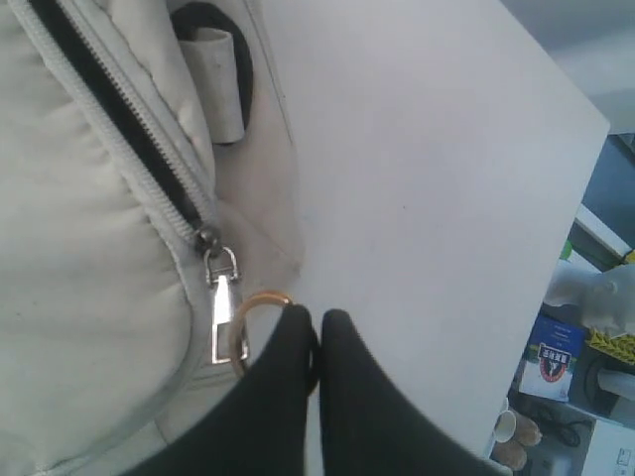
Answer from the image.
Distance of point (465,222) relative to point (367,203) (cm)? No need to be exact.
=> I get 10 cm.
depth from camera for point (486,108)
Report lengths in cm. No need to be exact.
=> Approximately 41 cm.
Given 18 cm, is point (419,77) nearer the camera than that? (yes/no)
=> No.
